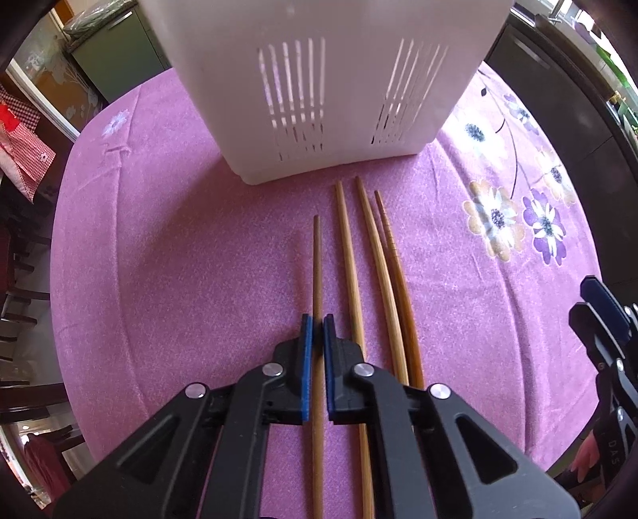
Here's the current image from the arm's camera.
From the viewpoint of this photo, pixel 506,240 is 14.5 centimetres away.
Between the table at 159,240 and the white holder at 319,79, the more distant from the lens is the table.
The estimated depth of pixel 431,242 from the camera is 14.5 centimetres.
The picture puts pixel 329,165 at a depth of 15.1 centimetres.
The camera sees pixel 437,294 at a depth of 13.8 centimetres.
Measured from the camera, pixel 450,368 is 12.8 centimetres away.
